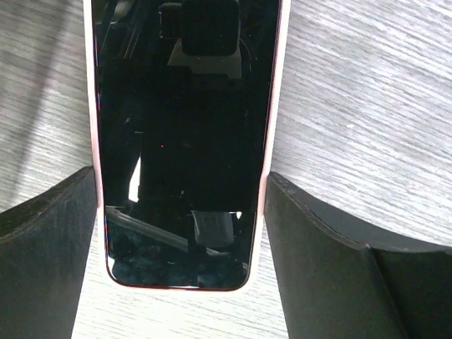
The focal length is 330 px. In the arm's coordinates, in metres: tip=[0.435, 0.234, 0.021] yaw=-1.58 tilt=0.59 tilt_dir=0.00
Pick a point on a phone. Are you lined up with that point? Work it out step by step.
Phone: pixel (185, 23)
Spot straight below the gripper: (179, 177)
Offset right in the picture ≈ 0.002 m
Offset up in the picture ≈ 0.066 m
Picture right, in the arm's axes = (cos(yaw), sin(yaw)) = (cos(-1.58), sin(-1.58)) = (-0.009, -1.000)
Picture up, in the arm's axes = (-sin(yaw), cos(yaw)) = (1.000, -0.009)
Move = offset right × picture right + offset up × picture up = 0.002 × (-0.009, -1.000) + 0.066 × (1.000, -0.009) = (0.066, -0.003) m
Goal = tip + move = (0.435, 0.234) + (0.066, -0.003) = (0.501, 0.231) m
Length of the move = √(0.066² + (-0.003)²) = 0.066 m
Lined up (within 0.02 m)? 0.066 ≥ 0.02, so no
